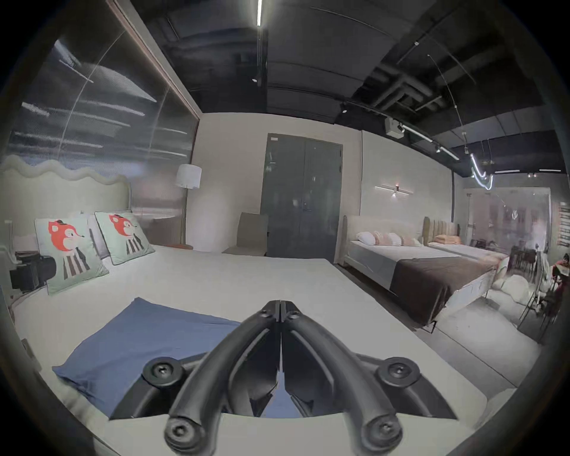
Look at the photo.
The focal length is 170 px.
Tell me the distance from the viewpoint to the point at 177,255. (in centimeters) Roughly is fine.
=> Around 111 centimeters
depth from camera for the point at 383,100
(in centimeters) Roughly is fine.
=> Around 246 centimeters
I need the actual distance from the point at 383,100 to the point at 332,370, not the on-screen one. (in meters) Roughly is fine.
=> Around 4.21 meters
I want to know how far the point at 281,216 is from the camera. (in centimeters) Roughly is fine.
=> Around 293 centimeters
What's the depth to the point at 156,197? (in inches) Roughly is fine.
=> Around 70 inches
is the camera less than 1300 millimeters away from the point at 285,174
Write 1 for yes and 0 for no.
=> 0
